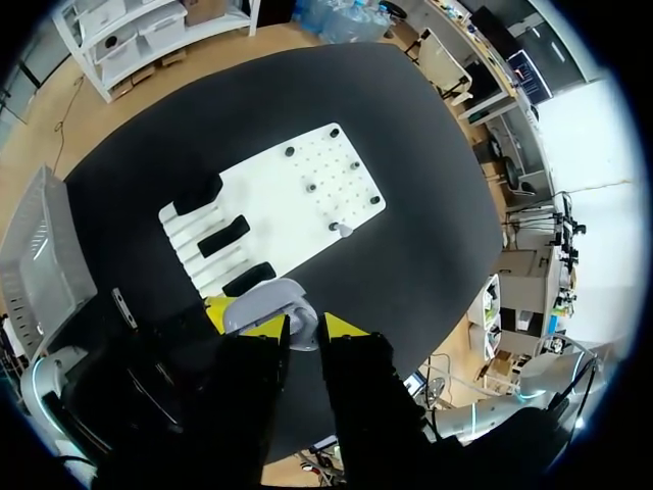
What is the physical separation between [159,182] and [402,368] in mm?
514

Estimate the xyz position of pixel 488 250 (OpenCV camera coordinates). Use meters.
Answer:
(0.457, 0.032, 0.428)

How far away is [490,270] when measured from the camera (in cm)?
43.1

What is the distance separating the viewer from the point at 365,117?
0.33 meters

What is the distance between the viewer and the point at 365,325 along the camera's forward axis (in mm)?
315

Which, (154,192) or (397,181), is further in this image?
(397,181)

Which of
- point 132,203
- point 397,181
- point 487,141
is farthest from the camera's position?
point 487,141

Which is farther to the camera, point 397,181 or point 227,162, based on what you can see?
point 397,181

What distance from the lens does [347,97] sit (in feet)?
1.06

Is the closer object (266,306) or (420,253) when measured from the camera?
(266,306)

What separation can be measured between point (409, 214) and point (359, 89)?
0.841 ft

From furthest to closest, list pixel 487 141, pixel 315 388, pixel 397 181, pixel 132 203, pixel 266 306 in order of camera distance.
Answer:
pixel 487 141
pixel 397 181
pixel 315 388
pixel 132 203
pixel 266 306

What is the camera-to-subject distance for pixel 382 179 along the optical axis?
0.33 metres

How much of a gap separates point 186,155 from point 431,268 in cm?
44.6

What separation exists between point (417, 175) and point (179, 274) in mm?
422

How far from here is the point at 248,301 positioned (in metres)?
0.10

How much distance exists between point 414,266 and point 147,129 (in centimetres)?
50.1

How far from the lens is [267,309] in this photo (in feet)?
0.33

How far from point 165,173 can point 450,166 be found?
53.8 cm

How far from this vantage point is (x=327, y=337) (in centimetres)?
8.9

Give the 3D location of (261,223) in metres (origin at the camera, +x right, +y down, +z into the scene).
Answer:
(-0.066, -0.020, 0.271)

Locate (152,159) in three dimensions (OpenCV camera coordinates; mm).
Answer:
(-233, -114, 233)

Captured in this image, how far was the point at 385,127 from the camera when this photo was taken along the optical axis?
34.3 centimetres
